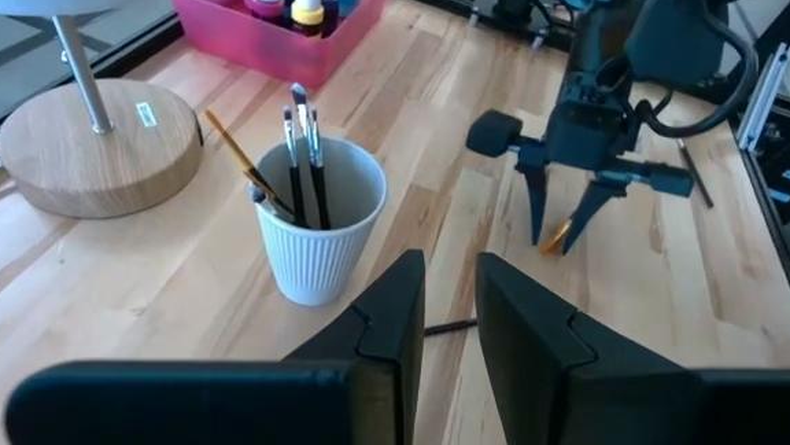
the pink tray at x=302, y=59 offset above or below gripper aim (wrist camera) = up: 1.4 inches
end effector lateral offset to the cup at x=314, y=254 = left: 2.7 inches
fingertips to the bottle at x=307, y=13 = 17.3 inches
approach-axis distance from the gripper tips to the cup at x=314, y=254 = 5.6 inches
the pink tray at x=302, y=59 left/right of gripper = left
